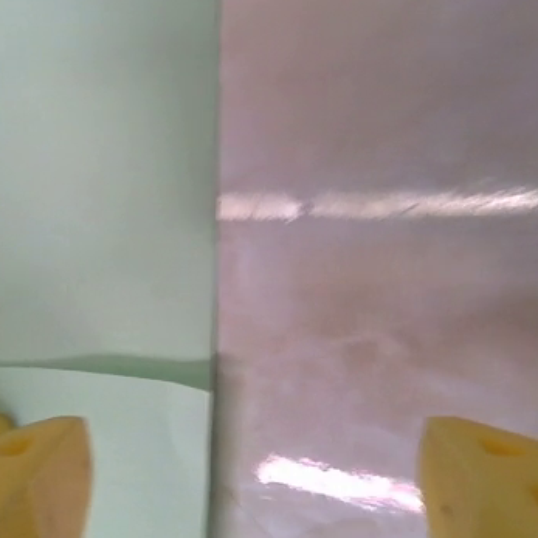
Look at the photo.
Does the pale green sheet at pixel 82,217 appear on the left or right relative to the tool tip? Left.
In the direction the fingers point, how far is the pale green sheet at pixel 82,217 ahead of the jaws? Roughly 8.2 centimetres.
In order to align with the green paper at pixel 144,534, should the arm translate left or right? Left.
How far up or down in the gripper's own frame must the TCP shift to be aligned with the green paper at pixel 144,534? 7.9 centimetres down.
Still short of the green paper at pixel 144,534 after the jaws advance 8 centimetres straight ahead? No.
